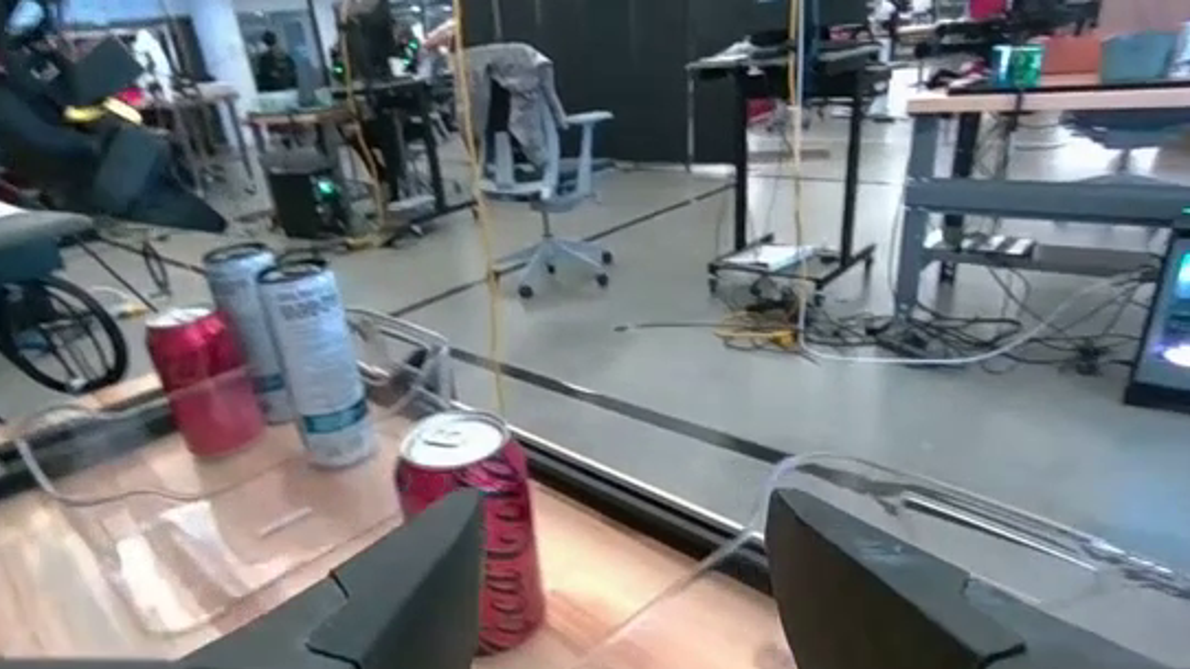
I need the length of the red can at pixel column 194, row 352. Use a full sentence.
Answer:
Physically, the red can at pixel column 194, row 352 is about 123mm in length.
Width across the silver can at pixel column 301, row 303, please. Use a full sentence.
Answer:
To grasp the silver can at pixel column 301, row 303, the gripper must open about 54mm.
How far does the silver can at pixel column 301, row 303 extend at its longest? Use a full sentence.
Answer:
The actual length of the silver can at pixel column 301, row 303 is close to 167mm.
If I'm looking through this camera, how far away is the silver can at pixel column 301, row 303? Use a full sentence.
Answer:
The distance from the camera to the silver can at pixel column 301, row 303 is 506mm.
